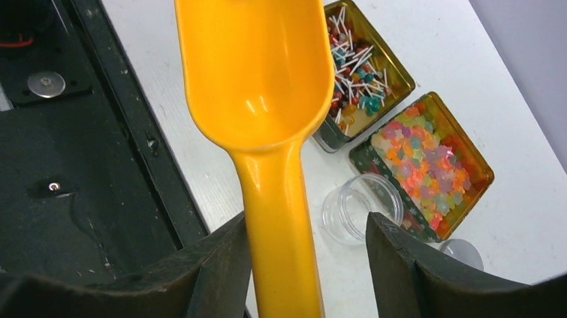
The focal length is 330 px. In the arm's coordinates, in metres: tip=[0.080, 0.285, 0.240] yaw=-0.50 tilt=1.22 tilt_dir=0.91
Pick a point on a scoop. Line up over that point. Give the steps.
Scoop: pixel (253, 37)
Going straight down, the gripper lands at: (224, 254)
Offset right in the image ≈ -0.036 m, ignoring height (the point only appears right of the landing spot because of the viewpoint)
Offset up in the image ≈ 0.067 m
Image right, in the arm's axes = (cos(yaw), sin(yaw)) = (cos(-0.50), sin(-0.50)) = (0.878, -0.479)
Image up, in the arm's axes = (-sin(yaw), cos(yaw)) = (0.479, 0.878)
Move = offset right × image right + offset up × image up = -0.036 × (0.878, -0.479) + 0.067 × (0.479, 0.878) = (0.000, 0.076) m
Target = tip + move = (0.080, 0.285) + (0.000, 0.076) = (0.080, 0.361) m
Distance to move = √(0.000² + 0.076²) = 0.076 m
Lined up already (within 0.02 m)? 0.076 ≥ 0.02, so no
